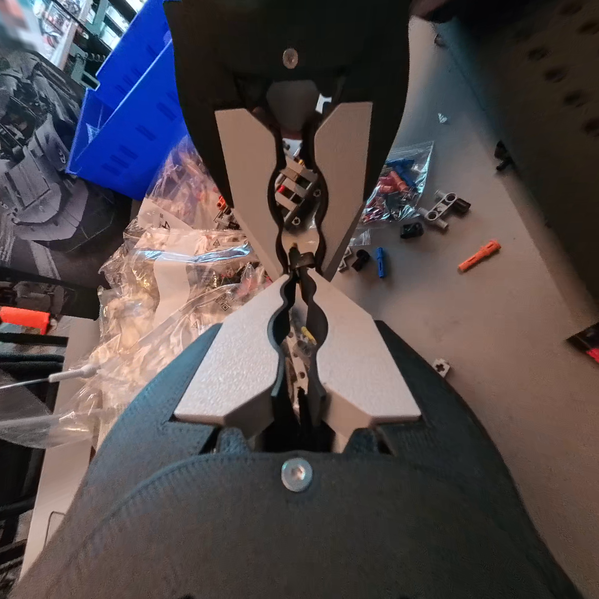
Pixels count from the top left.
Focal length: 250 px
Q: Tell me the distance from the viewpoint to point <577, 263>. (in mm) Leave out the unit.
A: 128
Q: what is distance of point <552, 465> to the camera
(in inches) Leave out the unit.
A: 4.8
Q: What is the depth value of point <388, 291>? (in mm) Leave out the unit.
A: 186
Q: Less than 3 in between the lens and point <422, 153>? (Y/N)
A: N
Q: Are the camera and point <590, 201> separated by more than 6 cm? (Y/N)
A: Y
